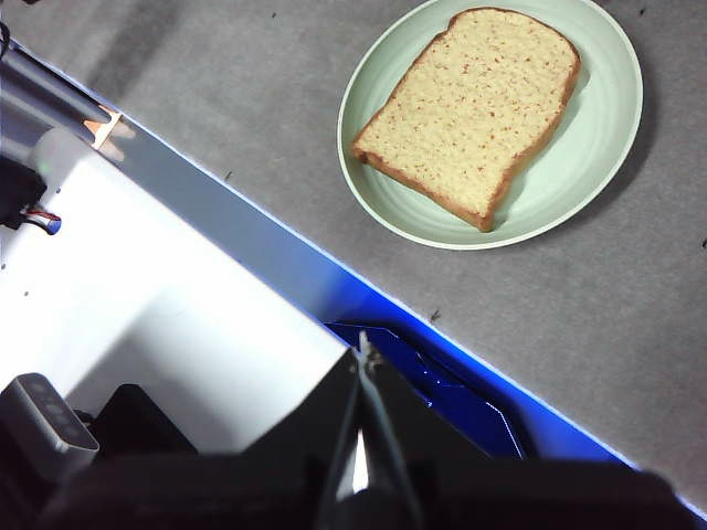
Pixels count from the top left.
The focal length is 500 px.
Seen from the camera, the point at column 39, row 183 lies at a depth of 0.492 meters.
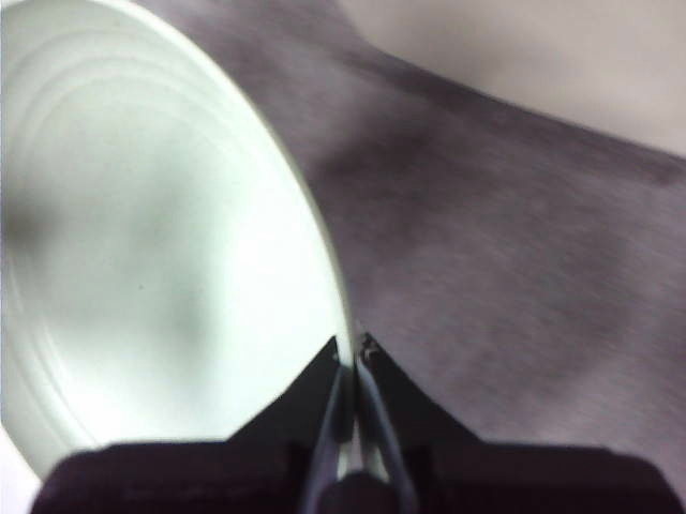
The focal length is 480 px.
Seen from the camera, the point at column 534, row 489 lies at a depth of 0.054 meters.
